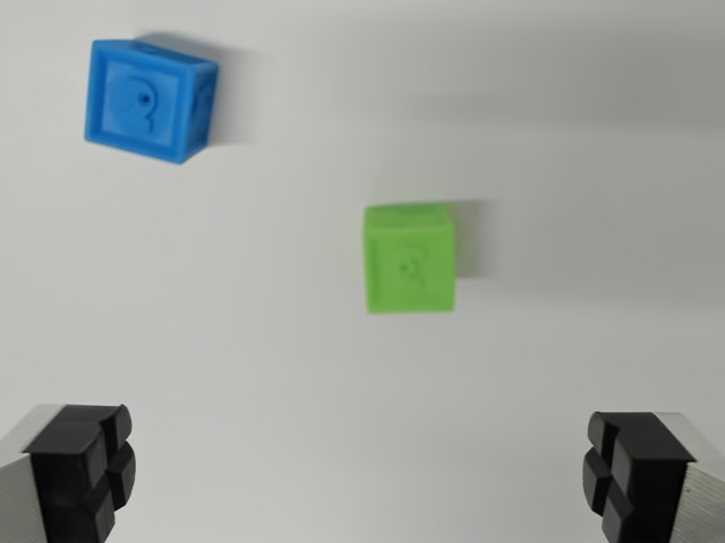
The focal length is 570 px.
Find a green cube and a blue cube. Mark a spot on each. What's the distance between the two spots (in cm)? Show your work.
Green cube: at (409, 258), depth ≈ 33.6 cm
Blue cube: at (150, 101), depth ≈ 30.9 cm
Offset across the image ≈ 16.4 cm
Depth offset = 33.6 - 30.9 = 2.7 cm
Total distance = √(offset across the image² + depth offset²) = √(16.4² + 2.7²) = 16.6 cm
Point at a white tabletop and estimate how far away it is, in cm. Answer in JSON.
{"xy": [283, 373], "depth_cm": 42.3}
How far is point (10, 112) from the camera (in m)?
0.362
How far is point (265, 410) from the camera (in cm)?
43.4
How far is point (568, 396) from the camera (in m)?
0.424
